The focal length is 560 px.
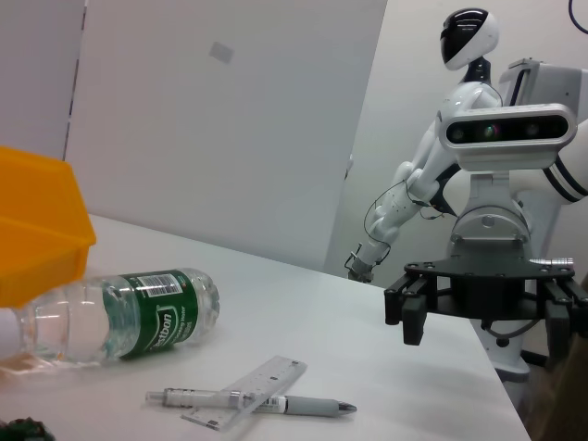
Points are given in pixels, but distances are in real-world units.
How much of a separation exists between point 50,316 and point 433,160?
1.636 metres

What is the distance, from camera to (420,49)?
2.416 metres

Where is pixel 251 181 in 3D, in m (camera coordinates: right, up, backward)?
(-0.060, 0.056, -0.796)

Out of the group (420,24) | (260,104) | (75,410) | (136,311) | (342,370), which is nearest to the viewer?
(75,410)

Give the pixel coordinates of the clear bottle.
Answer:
[119,316]

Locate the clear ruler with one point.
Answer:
(267,376)

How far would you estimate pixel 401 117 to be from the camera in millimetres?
2460

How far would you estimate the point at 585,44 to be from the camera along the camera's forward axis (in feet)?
7.658

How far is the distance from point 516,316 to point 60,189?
14.84 inches

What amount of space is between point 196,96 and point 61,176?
341mm

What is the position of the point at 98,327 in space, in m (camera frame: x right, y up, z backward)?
(-0.132, -0.072, -0.382)

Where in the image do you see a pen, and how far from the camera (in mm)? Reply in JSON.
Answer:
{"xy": [247, 402], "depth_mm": 381}

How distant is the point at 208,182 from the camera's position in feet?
2.636

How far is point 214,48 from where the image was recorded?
2.548ft

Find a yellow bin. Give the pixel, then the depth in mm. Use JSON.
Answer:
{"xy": [35, 238], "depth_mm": 492}

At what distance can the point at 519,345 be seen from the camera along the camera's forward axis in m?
2.080

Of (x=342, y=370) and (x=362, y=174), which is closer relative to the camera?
(x=342, y=370)

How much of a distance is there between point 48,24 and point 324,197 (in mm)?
433

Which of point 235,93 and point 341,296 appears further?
point 235,93

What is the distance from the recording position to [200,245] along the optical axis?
0.778 meters

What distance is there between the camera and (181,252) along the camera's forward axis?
72.5 centimetres
